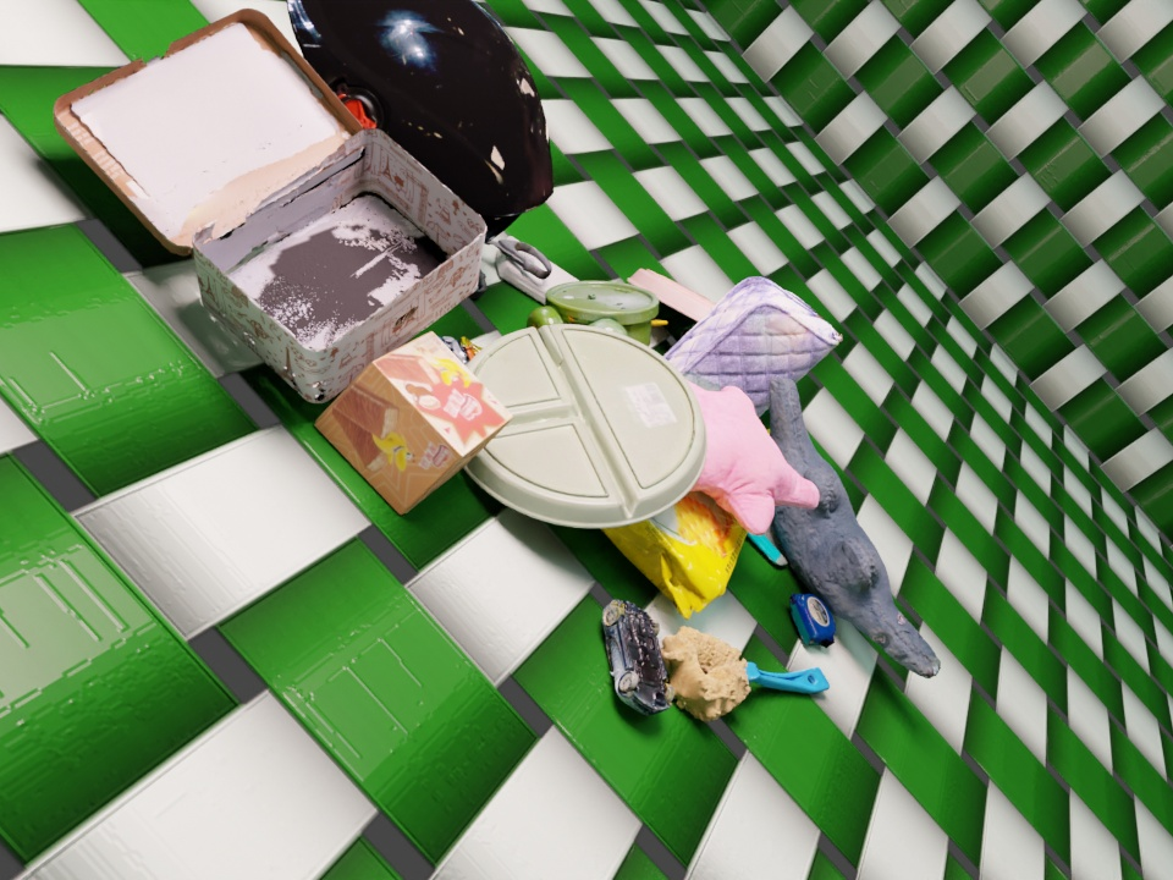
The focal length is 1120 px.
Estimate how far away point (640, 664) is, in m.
0.884
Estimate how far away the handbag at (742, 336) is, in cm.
124.7
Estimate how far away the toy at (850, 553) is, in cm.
121.9
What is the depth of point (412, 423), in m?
0.809
